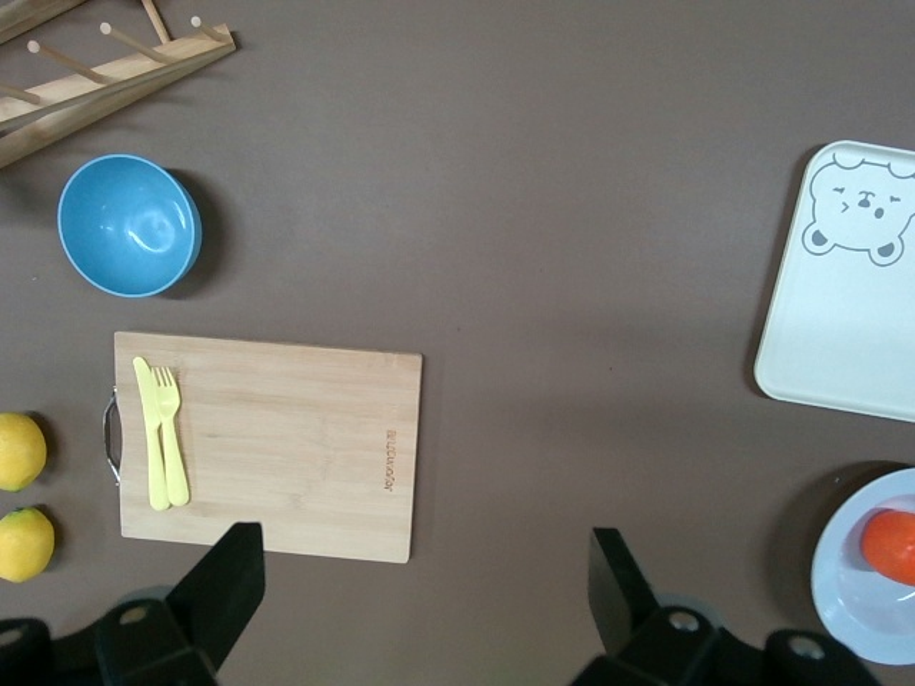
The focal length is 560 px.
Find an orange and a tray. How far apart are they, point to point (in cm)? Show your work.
Orange: pixel (888, 539), depth ≈ 56.4 cm
Tray: pixel (837, 349), depth ≈ 58.0 cm
Difference in the image plane ≈ 20.0 cm
Depth difference = 58.0 − 56.4 = 1.6 cm
Distance = √(difference in the image plane² + depth difference²) = √(20.0² + 1.6²) = 20.1 cm
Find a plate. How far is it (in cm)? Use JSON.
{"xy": [865, 608], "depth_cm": 62.2}
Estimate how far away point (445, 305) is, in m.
0.587
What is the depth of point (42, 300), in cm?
59.7
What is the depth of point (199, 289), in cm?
59.1
